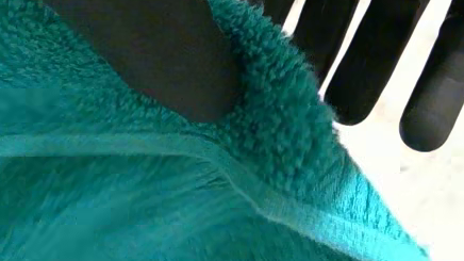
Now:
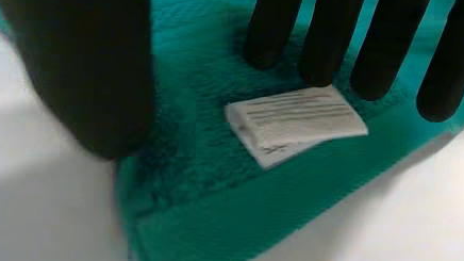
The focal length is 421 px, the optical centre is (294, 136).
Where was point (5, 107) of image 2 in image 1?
out of view
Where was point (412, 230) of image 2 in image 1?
out of view
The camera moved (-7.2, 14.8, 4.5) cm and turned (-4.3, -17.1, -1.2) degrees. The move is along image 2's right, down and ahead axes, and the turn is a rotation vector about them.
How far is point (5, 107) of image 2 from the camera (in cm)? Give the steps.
Match in image 1: out of view, so can't triangulate
Depth by eye ≈ 10.3 cm
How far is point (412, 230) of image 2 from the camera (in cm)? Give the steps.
Match in image 1: out of view, so can't triangulate
Depth by eye ≈ 15.6 cm
